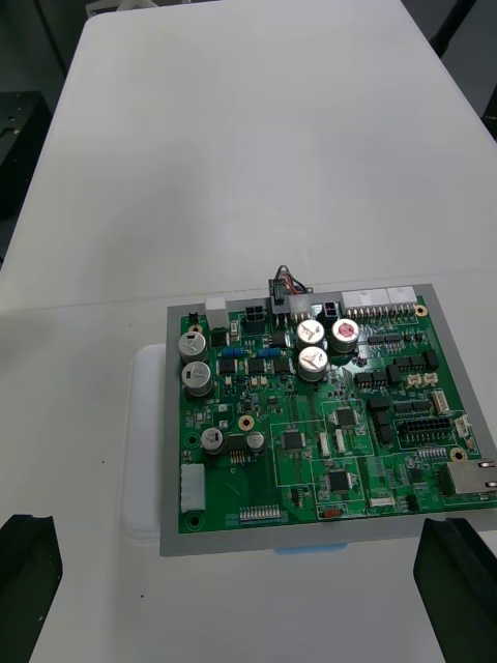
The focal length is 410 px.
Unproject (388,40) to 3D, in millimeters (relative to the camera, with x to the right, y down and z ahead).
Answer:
(289, -577, 796)

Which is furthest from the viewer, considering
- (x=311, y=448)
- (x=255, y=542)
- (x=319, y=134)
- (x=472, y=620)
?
(x=319, y=134)

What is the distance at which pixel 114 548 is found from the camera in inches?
13.47

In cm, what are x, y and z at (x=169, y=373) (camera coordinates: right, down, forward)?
(-4.8, 2.6, 26.4)

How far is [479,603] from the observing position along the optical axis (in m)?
0.075

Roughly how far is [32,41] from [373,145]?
2.969 meters

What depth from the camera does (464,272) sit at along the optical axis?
1.569ft

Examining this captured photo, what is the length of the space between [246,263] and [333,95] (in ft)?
1.349

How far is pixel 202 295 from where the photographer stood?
0.480 m

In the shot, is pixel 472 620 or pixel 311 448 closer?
pixel 472 620

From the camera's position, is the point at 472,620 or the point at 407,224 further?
the point at 407,224

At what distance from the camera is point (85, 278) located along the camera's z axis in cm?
50.8

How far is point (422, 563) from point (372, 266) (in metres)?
0.429

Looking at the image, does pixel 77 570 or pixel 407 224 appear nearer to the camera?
pixel 77 570

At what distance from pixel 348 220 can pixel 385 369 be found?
1.095ft

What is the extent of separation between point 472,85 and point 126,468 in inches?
103.53

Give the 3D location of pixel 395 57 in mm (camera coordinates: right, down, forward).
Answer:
(287, -520, 760)

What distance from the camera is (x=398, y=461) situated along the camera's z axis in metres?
0.228

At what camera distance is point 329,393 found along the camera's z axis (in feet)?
0.821

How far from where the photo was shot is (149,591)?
0.326m

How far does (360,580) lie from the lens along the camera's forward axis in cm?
32.2

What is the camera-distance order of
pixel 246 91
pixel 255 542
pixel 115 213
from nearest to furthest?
pixel 255 542, pixel 115 213, pixel 246 91

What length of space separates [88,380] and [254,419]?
9.77 inches
